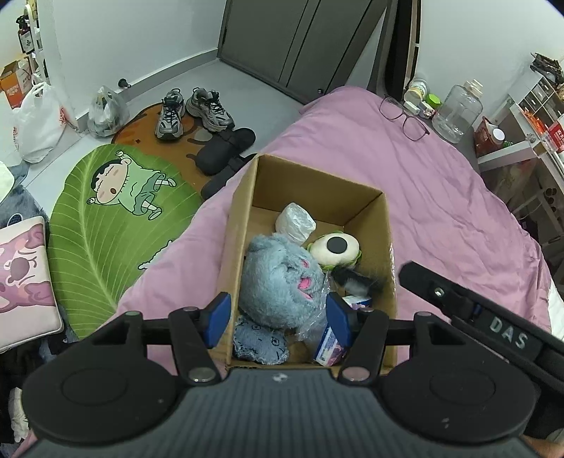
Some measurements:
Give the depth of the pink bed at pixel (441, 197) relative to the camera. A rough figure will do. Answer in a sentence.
From the viewpoint of this photo, the pink bed at pixel (441, 197) is 18 inches away.
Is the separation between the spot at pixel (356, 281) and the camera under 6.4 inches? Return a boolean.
False
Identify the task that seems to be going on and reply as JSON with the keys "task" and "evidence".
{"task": "picking items out of or placing them into an open box", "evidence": "the gripper is positioned over an open cardboard box holding soft toys and other items"}
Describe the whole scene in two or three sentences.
A black gripper reaches over an open cardboard box filled with soft toys and other small items, resting on a pink cloth-covered surface. Eyeglasses and a clear jar sit farther back on the pink cloth. On the floor to the left are a green leaf-shaped mat with a cartoon figure, some shoes and plastic bags.
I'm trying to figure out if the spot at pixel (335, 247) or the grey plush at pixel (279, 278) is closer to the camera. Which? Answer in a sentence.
In the depth comparison of the spot at pixel (335, 247) and the grey plush at pixel (279, 278), the closer one is the grey plush.
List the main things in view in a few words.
Gripper, cardboard box, soft toys, pink cloth, eyeglasses, jar, leaf-shaped mat, shoes, plastic bags
